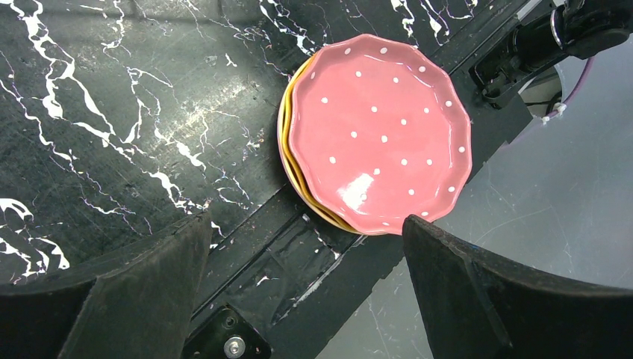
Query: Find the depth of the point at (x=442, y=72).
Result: roughly 33.6 cm
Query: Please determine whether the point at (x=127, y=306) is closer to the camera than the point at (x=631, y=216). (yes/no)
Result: yes
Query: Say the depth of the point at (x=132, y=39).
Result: roughly 29.8 cm
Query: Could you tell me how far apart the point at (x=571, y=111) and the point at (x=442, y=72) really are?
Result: roughly 30.0 cm
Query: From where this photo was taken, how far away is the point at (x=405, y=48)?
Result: roughly 32.8 cm
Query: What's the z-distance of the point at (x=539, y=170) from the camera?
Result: roughly 45.7 cm
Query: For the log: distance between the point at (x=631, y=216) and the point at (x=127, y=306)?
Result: roughly 71.7 cm
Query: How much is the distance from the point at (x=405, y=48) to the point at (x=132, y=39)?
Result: roughly 26.5 cm
